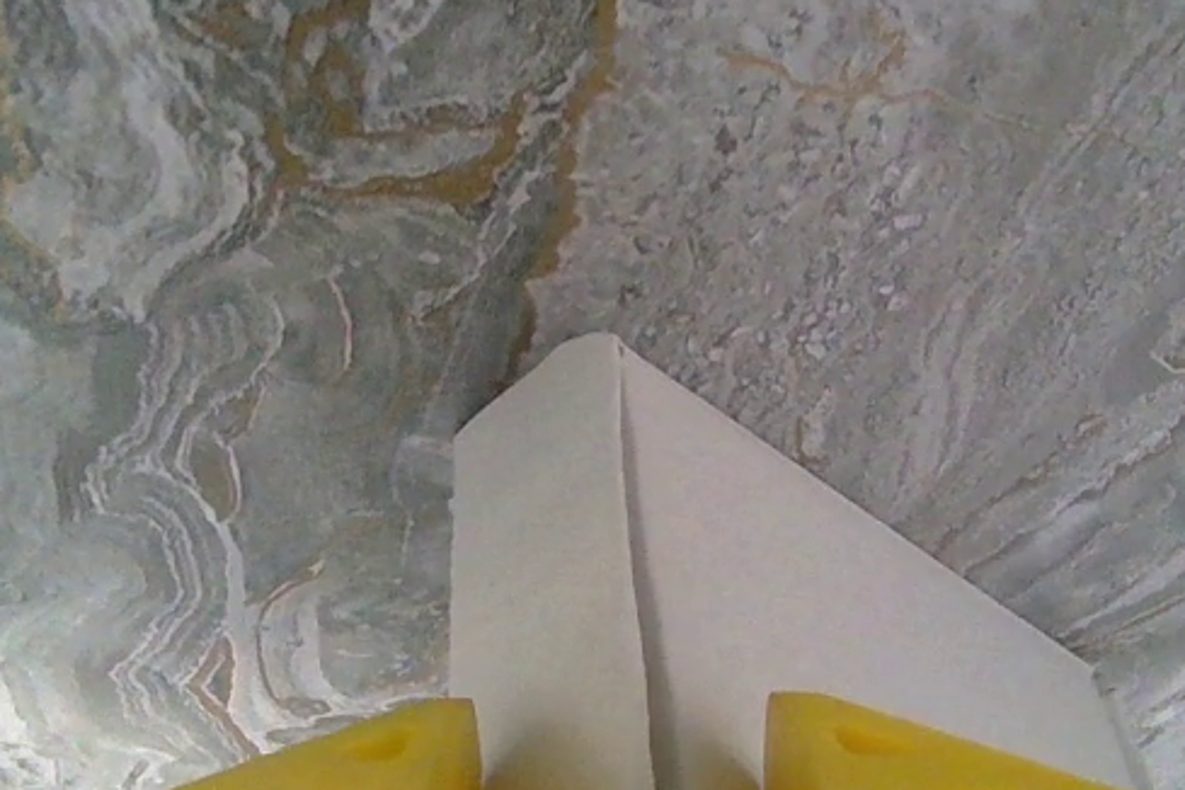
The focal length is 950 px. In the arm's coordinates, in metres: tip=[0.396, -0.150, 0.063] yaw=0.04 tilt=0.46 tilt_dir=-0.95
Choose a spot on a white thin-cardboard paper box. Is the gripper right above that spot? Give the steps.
White thin-cardboard paper box: pixel (657, 573)
Spot straight below the gripper: (587, 639)
Error right in the picture: about 0.008 m
Error up in the picture: about 0.004 m
Picture right, in the arm's axes = (cos(yaw), sin(yaw)) = (cos(0.04), sin(0.04)) = (0.999, 0.040)
Picture up, in the arm's axes = (-sin(yaw), cos(yaw)) = (-0.040, 0.999)
Move = error right * picture right + error up * picture up = 0.008 * (0.999, 0.040) + 0.004 * (-0.040, 0.999) = (0.008, 0.004) m
New position = tip + move = (0.396, -0.150) + (0.008, 0.004) = (0.404, -0.146) m
Distance to move = sqrt(0.008^2 + 0.004^2) = 0.009 m
Lined up (within 0.02 m)? 0.009 < 0.02, so yes
